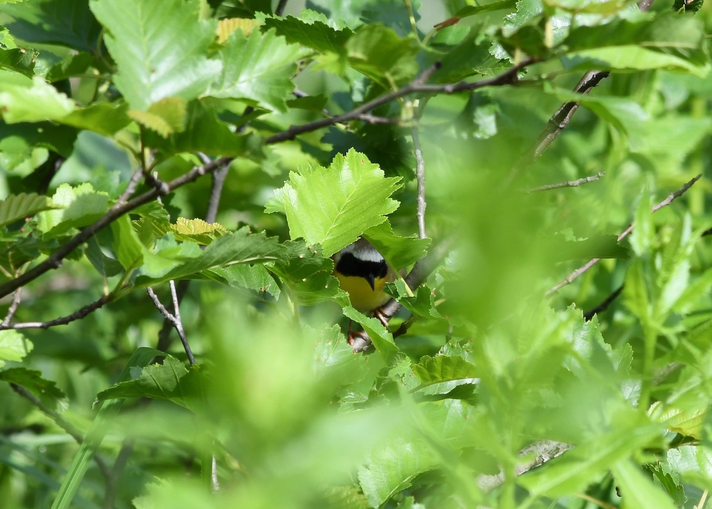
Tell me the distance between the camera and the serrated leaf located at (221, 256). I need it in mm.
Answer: 687
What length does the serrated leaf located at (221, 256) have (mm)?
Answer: 92
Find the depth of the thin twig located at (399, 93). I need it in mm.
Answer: 657
